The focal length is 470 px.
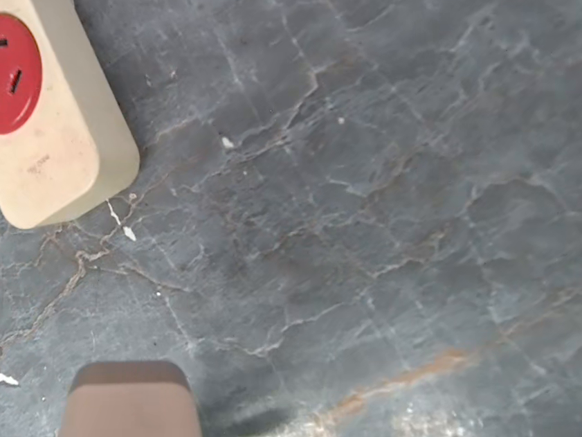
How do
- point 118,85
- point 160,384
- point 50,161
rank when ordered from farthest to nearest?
1. point 118,85
2. point 50,161
3. point 160,384

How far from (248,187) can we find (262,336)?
0.050 metres

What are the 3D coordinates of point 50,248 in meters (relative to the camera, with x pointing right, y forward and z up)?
(-0.095, 0.170, -0.011)

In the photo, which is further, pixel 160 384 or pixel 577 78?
pixel 577 78

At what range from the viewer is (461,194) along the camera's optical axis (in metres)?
0.171

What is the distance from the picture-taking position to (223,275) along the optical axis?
0.172m

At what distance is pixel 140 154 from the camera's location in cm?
16.9

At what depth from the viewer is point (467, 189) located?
0.171 m

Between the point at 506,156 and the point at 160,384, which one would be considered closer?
the point at 160,384

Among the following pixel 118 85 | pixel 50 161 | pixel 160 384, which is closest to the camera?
pixel 160 384

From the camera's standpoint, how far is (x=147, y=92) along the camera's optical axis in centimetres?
16.8

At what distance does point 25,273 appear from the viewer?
6.71 inches

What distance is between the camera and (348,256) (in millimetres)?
172

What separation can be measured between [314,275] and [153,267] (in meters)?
0.058

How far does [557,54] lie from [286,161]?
0.260 feet

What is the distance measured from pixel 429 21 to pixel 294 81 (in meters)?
0.042

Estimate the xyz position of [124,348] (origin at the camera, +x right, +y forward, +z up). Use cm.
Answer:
(-6.4, 17.3, -4.8)

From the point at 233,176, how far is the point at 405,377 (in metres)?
0.084

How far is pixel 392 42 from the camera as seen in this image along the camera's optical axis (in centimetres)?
16.8

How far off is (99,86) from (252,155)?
0.192 ft

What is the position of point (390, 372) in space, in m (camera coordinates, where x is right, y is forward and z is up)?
(0.030, 0.174, -0.048)

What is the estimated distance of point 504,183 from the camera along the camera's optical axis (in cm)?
17.1

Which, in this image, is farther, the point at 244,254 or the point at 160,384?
the point at 244,254
